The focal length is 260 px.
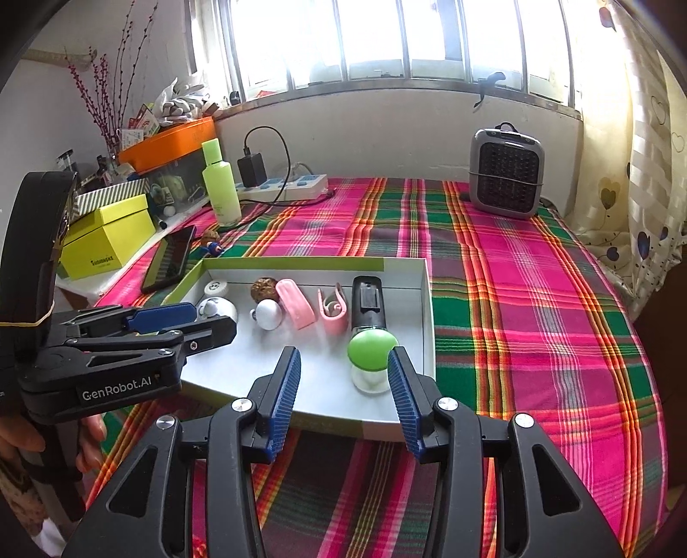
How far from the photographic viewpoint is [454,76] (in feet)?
1.330

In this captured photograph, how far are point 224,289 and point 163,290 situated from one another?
0.432ft

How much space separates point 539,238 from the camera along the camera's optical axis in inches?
11.51

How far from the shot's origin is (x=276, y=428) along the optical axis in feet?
0.242

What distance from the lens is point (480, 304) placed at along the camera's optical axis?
21.8 centimetres

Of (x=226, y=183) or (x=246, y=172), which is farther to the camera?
(x=246, y=172)

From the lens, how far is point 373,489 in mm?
120

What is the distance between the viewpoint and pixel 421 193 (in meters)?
0.431

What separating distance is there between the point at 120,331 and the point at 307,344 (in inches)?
5.88

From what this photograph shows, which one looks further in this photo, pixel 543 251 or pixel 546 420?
pixel 543 251

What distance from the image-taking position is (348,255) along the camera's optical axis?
11.82 inches

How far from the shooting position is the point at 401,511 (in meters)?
0.106

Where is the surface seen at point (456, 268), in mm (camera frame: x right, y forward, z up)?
(122, 262, 21)

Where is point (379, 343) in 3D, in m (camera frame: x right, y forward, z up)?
(0.024, 0.162, -0.035)

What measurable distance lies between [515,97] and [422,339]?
58.2 cm

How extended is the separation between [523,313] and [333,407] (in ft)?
0.609

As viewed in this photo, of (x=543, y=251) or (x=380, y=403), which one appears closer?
(x=380, y=403)
